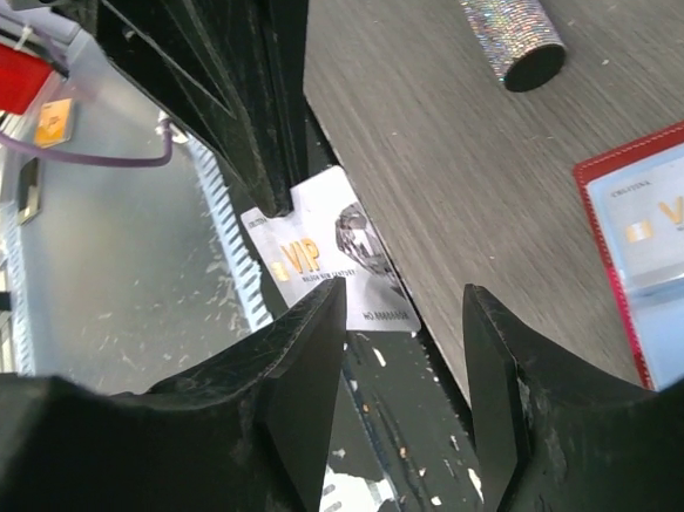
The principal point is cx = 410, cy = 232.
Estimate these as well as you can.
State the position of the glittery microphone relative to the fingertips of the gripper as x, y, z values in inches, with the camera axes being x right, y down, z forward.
(2.3, -5.0, 4.8)

